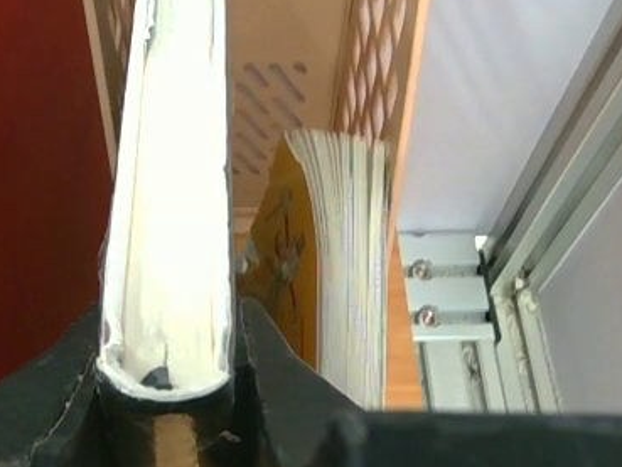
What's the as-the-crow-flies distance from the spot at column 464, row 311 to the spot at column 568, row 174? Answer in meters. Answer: 0.109
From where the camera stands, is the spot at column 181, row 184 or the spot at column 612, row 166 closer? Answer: spot at column 181, row 184
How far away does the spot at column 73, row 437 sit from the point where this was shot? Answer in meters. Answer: 0.077
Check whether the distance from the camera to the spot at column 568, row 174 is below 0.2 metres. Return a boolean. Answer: false
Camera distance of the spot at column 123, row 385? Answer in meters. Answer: 0.082
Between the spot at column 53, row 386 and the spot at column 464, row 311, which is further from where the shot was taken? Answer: spot at column 464, row 311
